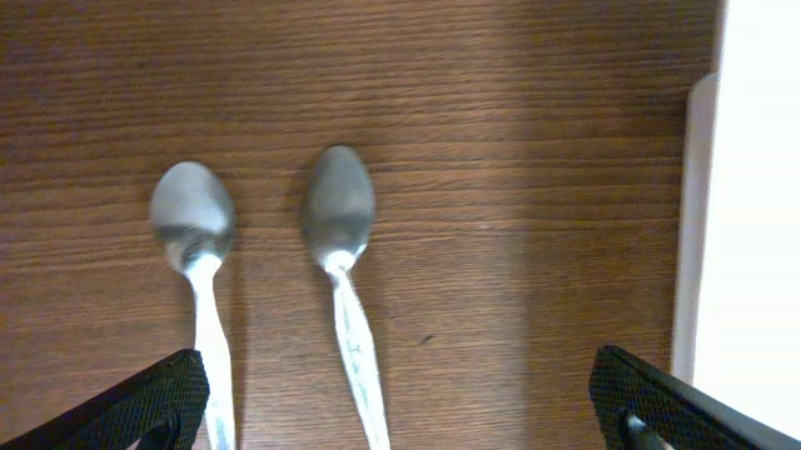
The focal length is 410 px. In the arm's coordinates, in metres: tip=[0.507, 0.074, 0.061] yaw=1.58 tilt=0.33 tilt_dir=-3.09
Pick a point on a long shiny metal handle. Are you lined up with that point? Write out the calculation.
Long shiny metal handle: pixel (354, 336)
Where the gripper would land: (401, 291)
Error right in the picture: about -0.017 m
Error up in the picture: about -0.015 m
Picture right, in the arm's axes = (cos(yaw), sin(yaw)) = (cos(1.58), sin(1.58)) = (-0.009, 1.000)
Picture up, in the arm's axes = (-sin(yaw), cos(yaw)) = (-1.000, -0.009)
Move = error right * picture right + error up * picture up = -0.017 * (-0.009, 1.000) + (-0.015) * (-1.000, -0.009) = (0.015, -0.017) m
Target = tip + move = (0.507, 0.074) + (0.015, -0.017) = (0.522, 0.057) m
Length of the move = sqrt(0.015^2 + (-0.017)^2) = 0.023 m
Lined up (within 0.02 m)? 0.023 >= 0.02, so no
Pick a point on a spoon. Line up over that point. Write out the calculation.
Spoon: pixel (190, 201)
Where the gripper would land: (401, 291)
Error right in the picture: about -0.076 m
Error up in the picture: about 0.036 m
Picture right, in the arm's axes = (cos(yaw), sin(yaw)) = (cos(1.58), sin(1.58)) = (-0.009, 1.000)
Picture up, in the arm's axes = (-sin(yaw), cos(yaw)) = (-1.000, -0.009)
Move = error right * picture right + error up * picture up = -0.076 * (-0.009, 1.000) + 0.036 * (-1.000, -0.009) = (-0.035, -0.076) m
Target = tip + move = (0.507, 0.074) + (-0.035, -0.076) = (0.472, -0.002) m
Length of the move = sqrt((-0.035)^2 + (-0.076)^2) = 0.084 m
Lined up before moving (within 0.02 m)? 0.084 >= 0.02, so no
